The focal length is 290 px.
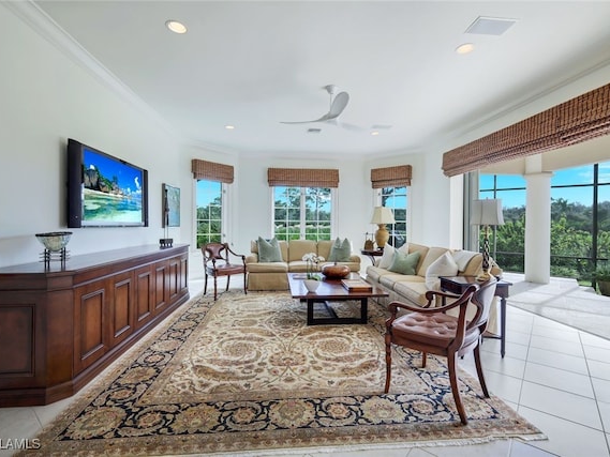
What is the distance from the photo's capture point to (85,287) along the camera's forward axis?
7.07 ft

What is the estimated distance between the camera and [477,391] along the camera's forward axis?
205cm

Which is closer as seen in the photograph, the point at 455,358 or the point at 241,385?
the point at 455,358

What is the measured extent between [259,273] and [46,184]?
10.4 ft

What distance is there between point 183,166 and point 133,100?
193 centimetres

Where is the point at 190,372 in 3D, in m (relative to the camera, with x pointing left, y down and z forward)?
(0.90, 1.14, 2.33)

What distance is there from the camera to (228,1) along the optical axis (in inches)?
81.1

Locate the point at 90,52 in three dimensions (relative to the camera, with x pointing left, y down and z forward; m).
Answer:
(1.98, -1.63, 2.74)

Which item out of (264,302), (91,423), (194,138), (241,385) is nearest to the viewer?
(91,423)

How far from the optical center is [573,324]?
11.5 ft

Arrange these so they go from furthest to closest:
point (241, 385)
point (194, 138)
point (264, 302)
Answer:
point (194, 138), point (264, 302), point (241, 385)

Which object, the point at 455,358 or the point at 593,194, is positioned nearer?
the point at 455,358

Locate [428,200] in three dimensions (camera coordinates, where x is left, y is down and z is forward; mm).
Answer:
(-2493, -562, 5850)

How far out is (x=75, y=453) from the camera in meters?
1.51

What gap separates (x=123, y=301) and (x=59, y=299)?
0.74 meters

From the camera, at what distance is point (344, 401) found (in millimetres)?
1930

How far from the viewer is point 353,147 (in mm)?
6061

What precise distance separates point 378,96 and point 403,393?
3202 mm

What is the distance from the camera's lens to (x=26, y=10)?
2.16m

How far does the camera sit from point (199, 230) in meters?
5.91

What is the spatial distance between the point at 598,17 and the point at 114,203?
456cm

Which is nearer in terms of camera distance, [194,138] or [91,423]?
[91,423]

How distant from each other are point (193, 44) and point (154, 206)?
2625 millimetres
